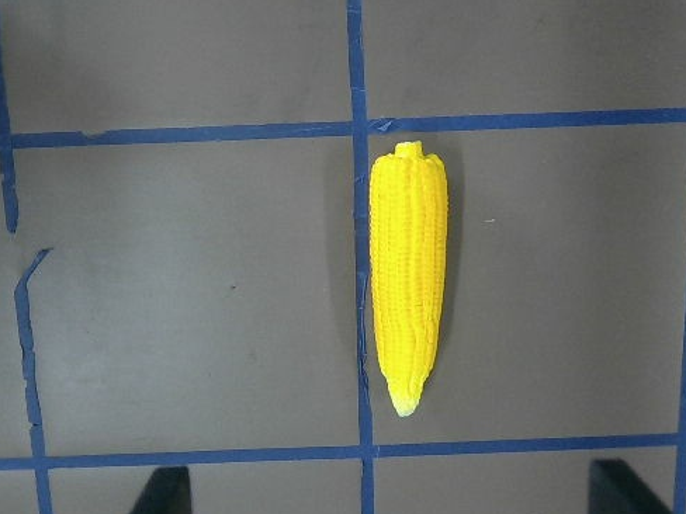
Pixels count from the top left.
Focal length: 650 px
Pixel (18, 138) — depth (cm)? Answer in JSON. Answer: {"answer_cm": 44.6}
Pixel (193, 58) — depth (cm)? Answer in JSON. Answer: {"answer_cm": 43.8}
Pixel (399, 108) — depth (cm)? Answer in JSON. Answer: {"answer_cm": 44.6}
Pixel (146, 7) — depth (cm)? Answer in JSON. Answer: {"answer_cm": 43.1}
